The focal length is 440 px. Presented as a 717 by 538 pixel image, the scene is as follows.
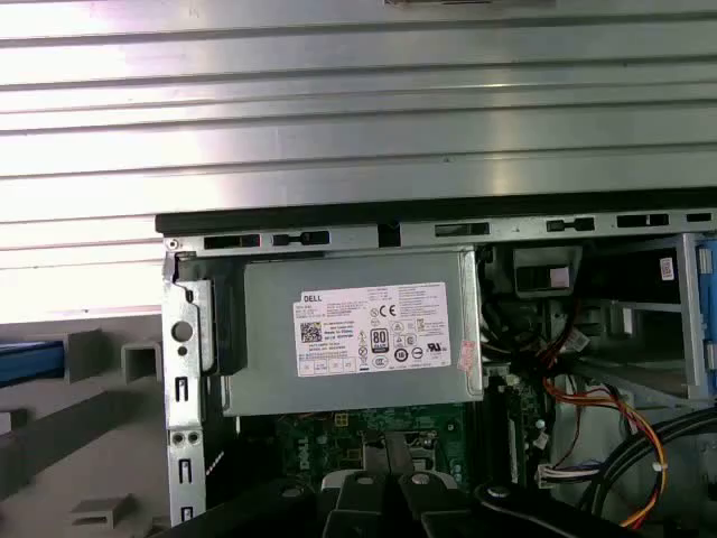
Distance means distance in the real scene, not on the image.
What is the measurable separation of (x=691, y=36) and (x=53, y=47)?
57.0 cm

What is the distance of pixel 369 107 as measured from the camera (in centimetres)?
38.9

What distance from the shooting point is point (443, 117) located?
0.390 metres

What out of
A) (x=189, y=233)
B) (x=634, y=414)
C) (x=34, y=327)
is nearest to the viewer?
(x=189, y=233)

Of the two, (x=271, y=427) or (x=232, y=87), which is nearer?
(x=271, y=427)

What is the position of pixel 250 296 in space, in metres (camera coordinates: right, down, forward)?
(-0.054, 0.011, 0.221)

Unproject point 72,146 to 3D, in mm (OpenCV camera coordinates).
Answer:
(-250, -112, 381)

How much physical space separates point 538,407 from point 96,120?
0.445 meters

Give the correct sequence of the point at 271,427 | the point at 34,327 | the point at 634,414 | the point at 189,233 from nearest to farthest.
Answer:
the point at 189,233
the point at 634,414
the point at 271,427
the point at 34,327

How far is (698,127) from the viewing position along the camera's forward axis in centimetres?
39.6

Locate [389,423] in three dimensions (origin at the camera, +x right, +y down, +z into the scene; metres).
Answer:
(0.025, 0.121, 0.360)

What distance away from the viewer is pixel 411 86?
39.0 cm

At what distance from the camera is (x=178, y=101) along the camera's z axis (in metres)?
0.385

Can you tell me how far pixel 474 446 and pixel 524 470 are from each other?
0.041m

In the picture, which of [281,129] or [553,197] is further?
[281,129]

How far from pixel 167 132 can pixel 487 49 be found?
0.293m

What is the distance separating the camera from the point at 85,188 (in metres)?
0.381

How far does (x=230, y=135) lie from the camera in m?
0.385

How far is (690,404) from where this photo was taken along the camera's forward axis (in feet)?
0.740

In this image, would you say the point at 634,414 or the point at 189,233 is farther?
the point at 634,414

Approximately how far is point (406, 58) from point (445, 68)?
36 mm

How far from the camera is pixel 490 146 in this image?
39.0cm

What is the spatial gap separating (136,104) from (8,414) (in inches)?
10.95
